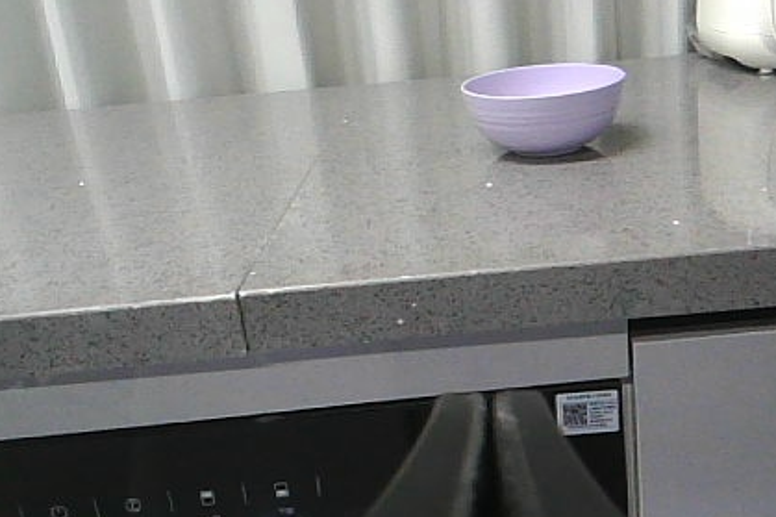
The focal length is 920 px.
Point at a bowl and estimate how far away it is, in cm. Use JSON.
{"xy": [536, 110], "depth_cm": 70.1}
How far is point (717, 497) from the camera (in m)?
0.61
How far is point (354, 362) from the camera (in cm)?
56.6
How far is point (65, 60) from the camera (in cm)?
113.4
